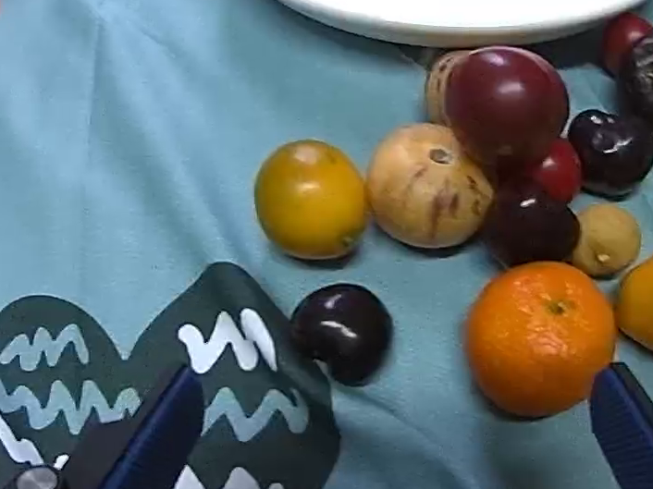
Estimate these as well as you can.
1. Is the 3 centimeters finger gap wide enough to fit the orange at (541, 326)? Yes or no?
No
2. Picture the camera frozen in place: which way must the orange at (541, 326) move to reach the horizontal centre of the image?
left
